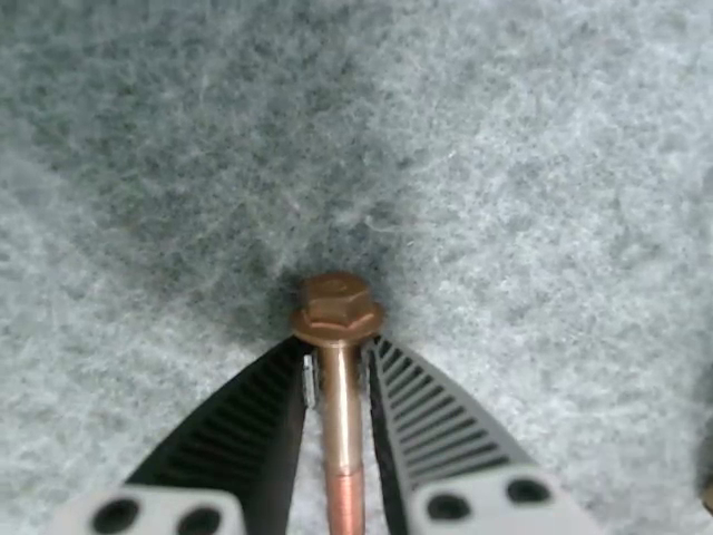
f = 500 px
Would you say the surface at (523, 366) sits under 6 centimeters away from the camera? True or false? false
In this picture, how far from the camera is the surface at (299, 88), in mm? 103 millimeters
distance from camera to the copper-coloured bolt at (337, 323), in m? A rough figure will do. 0.11 meters
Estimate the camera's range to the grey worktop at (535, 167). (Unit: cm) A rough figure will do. 11 centimeters
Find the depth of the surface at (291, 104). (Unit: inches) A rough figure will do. 4 inches
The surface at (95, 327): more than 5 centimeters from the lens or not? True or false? true
